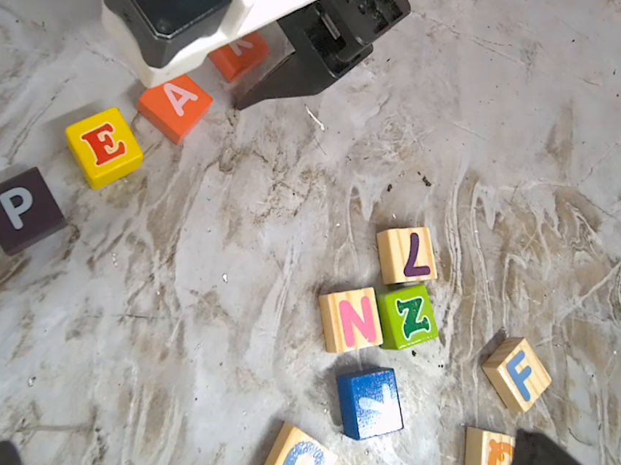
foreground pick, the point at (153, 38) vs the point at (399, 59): point at (153, 38)
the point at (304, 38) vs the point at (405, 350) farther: point at (405, 350)
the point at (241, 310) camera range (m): 0.27
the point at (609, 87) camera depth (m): 0.42
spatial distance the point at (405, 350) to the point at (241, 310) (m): 0.10
